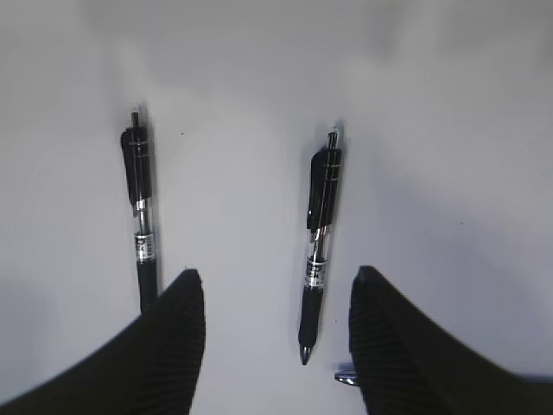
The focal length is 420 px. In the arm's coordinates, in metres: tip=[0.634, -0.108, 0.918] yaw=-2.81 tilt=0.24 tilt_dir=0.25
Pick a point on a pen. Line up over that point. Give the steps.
Pen: at (325, 162)
Going straight down, the gripper lands at: (322, 153)
Offset right in the picture ~ 0.002 m
Offset up in the picture ~ -0.005 m
Picture right, in the arm's axes = (cos(yaw), sin(yaw)) = (cos(-2.81), sin(-2.81)) = (-0.946, -0.326)
Picture up, in the arm's axes = (-sin(yaw), cos(yaw)) = (0.326, -0.946)
Move = offset right * picture right + offset up * picture up = 0.002 * (-0.946, -0.326) + (-0.005) * (0.326, -0.946) = (-0.004, 0.004) m
New position = tip + move = (0.634, -0.108) + (-0.004, 0.004) = (0.630, -0.104) m
Distance to move = sqrt((-0.004)**2 + 0.004**2) = 0.006 m
Lined up to begin with (within 0.02 m)? 0.006 < 0.02, so yes
